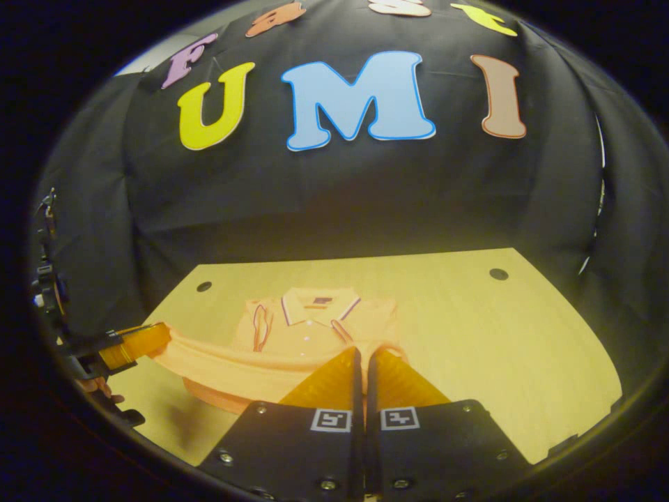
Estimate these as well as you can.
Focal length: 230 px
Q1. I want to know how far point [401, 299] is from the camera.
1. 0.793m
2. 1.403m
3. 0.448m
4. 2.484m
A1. 3.

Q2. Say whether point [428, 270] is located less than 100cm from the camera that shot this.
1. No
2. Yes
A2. 2.

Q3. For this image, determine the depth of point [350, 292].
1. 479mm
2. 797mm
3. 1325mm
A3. 1.

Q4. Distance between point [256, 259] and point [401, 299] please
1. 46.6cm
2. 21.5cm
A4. 1.

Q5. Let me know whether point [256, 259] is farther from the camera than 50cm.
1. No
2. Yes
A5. 2.

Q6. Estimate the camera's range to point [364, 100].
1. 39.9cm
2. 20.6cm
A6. 1.

